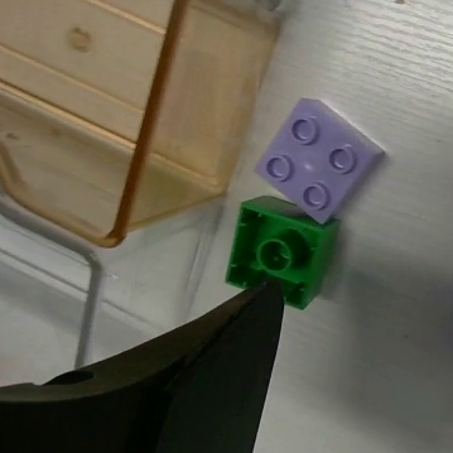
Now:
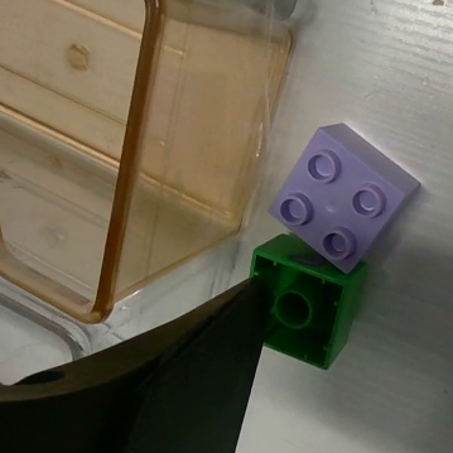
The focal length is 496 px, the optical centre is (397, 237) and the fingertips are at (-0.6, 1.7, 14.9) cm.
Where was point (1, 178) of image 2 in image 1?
[11, 138]
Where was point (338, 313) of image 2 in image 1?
[315, 257]
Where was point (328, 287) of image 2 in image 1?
[306, 235]
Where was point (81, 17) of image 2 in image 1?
[85, 3]
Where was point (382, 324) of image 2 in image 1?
[350, 271]
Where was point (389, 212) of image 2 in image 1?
[359, 170]
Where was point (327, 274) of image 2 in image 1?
[305, 223]
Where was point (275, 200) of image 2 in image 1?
[259, 163]
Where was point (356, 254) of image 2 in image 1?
[330, 205]
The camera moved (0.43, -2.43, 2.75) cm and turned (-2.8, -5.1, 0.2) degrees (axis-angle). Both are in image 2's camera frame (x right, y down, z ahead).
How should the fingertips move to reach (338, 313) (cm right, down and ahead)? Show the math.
Match in image 1: (315, 257)
Lens distortion: small
With the camera's turn undone = (315, 257) rotated by (2.8, 5.1, -0.2) degrees = (360, 233)
Disparity in y = 233 - 313 = -80 px
Pixels from centre = 233 - 237 = -4 px
Depth = (focal length * move down - pixels from centre * move ahead) / disparity = (496 * (-2.43) - (-4) * 2.75) / (-80) = (-1205.28 - (-11)) / (-80) = -1194.28 / (-80) = 14.9 cm
Right of the camera = (x - centre x) * depth / focal length = (338 - 397) * 14.9 / 496 = -1.8 cm
Down from the camera = (y - centre y) * depth / focal length = (313 - 237) * 14.9 / 496 = 2.3 cm
Offset = (right, down, depth) - fingertips = (-1.8, 2.3, 14.9) - (-0.6, 1.7, 14.9) = (-1.2, 0.6, 0.0) cm
Would closing now pinch that exact spot? yes
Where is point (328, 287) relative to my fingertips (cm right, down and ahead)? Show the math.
Match in image 1: (306, 235)
Lens distortion: small
With the camera's turn undone = (306, 235) rotated by (2.8, 5.1, -0.2) degrees = (351, 211)
Disparity in y = 211 - 287 = -76 px
Pixels from centre = 211 - 237 = -26 px
Depth = (focal length * move down - pixels from centre * move ahead) / disparity = (496 * (-2.43) - (-26) * 2.75) / (-76) = (-1205.28 - (-71.5)) / (-76) = -1133.78 / (-76) = 14.9 cm
Right of the camera = (x - centre x) * depth / focal length = (328 - 397) * 14.9 / 496 = -2.1 cm
Down from the camera = (y - centre y) * depth / focal length = (287 - 237) * 14.9 / 496 = 1.5 cm
Offset = (right, down, depth) - fingertips = (-2.1, 1.5, 14.9) - (-0.6, 1.7, 14.9) = (-1.5, -0.2, 0.0) cm
Would closing now pinch that exact spot? yes
